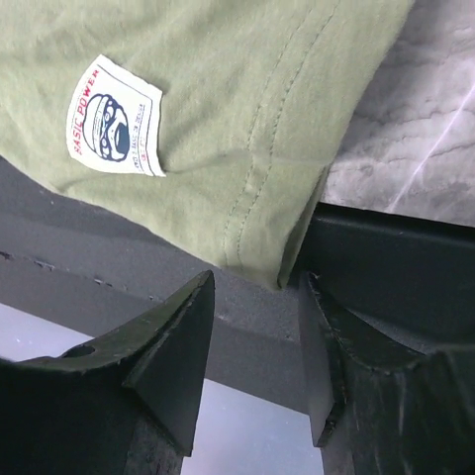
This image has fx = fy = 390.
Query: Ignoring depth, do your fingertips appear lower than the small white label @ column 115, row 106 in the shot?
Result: Yes.
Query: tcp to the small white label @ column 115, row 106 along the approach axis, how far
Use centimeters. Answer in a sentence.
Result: It's 3.7 cm.
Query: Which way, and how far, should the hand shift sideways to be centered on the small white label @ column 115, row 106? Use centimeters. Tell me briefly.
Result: From here, 4.8 cm left.
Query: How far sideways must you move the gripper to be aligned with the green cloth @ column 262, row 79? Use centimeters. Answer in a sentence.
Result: That's 0.3 cm right.
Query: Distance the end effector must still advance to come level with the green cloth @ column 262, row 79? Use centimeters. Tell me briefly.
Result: Looks like 2.0 cm.
